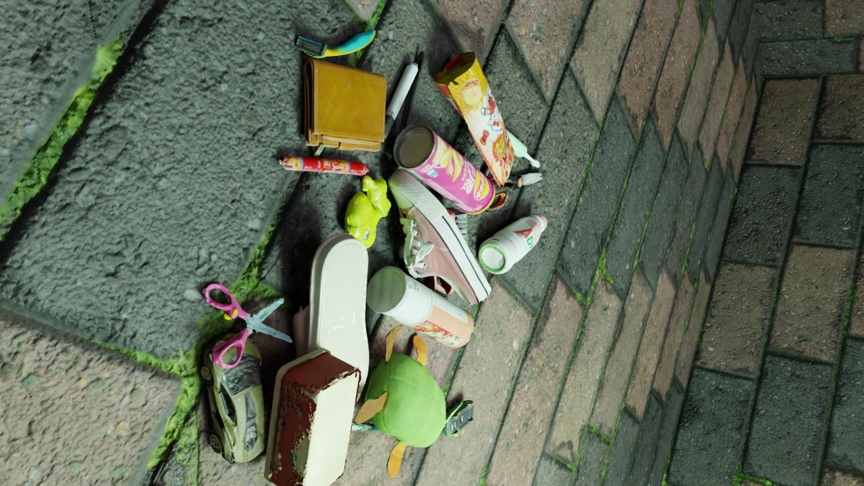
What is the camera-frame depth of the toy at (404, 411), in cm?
94.1
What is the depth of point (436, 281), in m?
0.971
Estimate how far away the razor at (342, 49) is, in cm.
78.7
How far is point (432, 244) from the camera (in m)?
0.875
